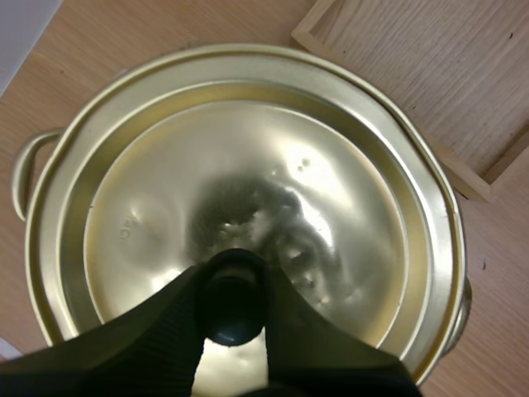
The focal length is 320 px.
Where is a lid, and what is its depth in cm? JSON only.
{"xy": [261, 149], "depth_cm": 13.2}
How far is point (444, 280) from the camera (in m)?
0.126
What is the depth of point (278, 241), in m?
0.138
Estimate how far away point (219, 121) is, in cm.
13.1
